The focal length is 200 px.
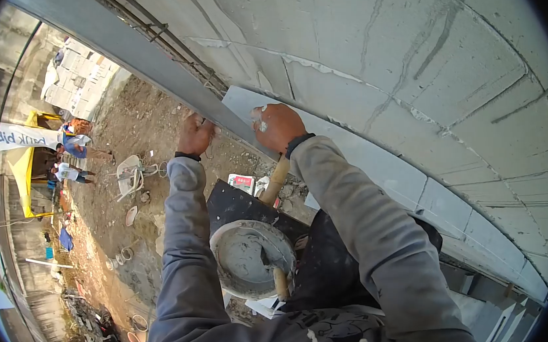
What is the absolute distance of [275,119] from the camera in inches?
11.96

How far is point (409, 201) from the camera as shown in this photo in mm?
413

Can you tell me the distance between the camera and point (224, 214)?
806 mm

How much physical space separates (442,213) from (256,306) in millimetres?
2192

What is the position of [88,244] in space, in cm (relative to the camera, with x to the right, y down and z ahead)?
(-605.2, 243.1, 418.9)

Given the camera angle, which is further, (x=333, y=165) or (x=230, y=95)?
(x=230, y=95)

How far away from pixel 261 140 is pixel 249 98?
25.4cm

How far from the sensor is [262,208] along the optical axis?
781mm

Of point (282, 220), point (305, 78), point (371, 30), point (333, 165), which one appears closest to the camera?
point (371, 30)

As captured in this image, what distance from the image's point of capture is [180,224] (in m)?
0.324

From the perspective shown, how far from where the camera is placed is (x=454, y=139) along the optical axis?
0.751ft

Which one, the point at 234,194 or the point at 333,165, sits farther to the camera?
the point at 234,194

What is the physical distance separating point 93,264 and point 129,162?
502.7cm

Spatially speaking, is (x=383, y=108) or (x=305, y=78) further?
(x=305, y=78)

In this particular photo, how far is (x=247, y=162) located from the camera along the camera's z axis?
295.1cm

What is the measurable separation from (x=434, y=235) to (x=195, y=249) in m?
0.593

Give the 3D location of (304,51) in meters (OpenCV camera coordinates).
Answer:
(0.048, -0.183, 0.269)

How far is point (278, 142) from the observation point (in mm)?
305

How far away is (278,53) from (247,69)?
0.484 feet

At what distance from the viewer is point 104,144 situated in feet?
13.463

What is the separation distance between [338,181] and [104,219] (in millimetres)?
6067

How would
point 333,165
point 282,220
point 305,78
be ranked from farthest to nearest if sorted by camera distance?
point 282,220 → point 305,78 → point 333,165

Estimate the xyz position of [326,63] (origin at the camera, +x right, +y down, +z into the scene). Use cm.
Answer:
(8.3, -16.5, 27.4)
